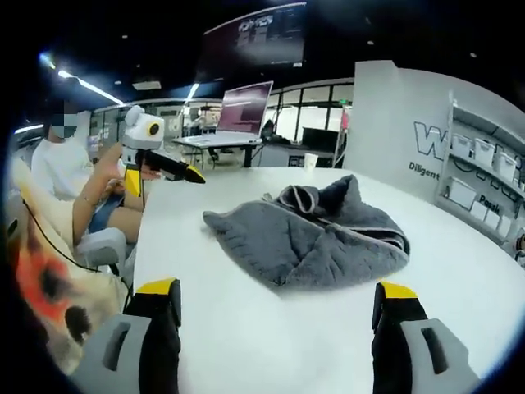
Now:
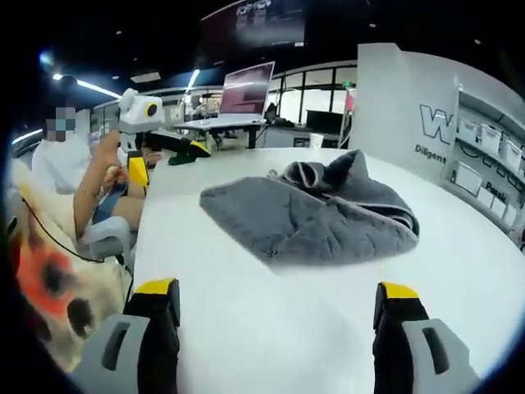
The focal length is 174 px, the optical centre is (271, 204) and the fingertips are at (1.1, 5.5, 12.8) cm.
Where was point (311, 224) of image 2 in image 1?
[313, 253]
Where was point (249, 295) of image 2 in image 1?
[253, 317]
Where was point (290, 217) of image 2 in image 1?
[291, 243]
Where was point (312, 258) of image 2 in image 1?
[317, 286]
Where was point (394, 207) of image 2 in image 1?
[386, 230]
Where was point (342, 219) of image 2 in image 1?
[340, 245]
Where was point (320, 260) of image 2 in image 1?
[323, 287]
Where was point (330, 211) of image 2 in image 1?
[329, 239]
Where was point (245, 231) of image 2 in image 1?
[252, 262]
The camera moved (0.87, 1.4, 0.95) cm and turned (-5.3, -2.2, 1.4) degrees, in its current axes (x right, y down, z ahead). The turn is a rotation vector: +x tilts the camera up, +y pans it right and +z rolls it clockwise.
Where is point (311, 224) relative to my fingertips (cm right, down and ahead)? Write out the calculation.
Same point in image 1: (313, 253)
Lens distortion: small
Corrected for the turn = (313, 253) rotated by (5.3, 2.2, -1.4) degrees = (320, 235)
Parallax in y = 235 - 224 = 11 px
Pixels from centre = 235 - 204 = 31 px
Depth = (focal length * move down - pixels from centre * move ahead) / parallax = (174 * 1.4 - 31 * 0.95) / 11 = (243.6 - 29.45) / 11 = 214.15 / 11 = 19.5 cm
Right of the camera = (x - centre x) * depth / focal length = (311 - 271) * 19.5 / 174 = 4.5 cm
Down from the camera = (y - centre y) * depth / focal length = (224 - 204) * 19.5 / 174 = 2.2 cm
Offset = (right, down, depth) - fingertips = (4.5, 2.2, 19.5) - (1.1, 5.5, 12.8) = (3.4, -3.3, 6.7) cm
Would the fingertips close on that exact spot? no
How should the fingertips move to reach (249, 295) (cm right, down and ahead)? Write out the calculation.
Same point in image 1: (253, 317)
Lens distortion: too large to triangulate
Depth: about 14.5 cm
Right of the camera: about -2.0 cm
Down from the camera: about 8.4 cm
Offset = (right, down, depth) - fingertips = (-2.0, 8.4, 14.5) - (1.1, 5.5, 12.8) = (-3.1, 2.9, 1.7) cm
Would the fingertips close on that exact spot? no
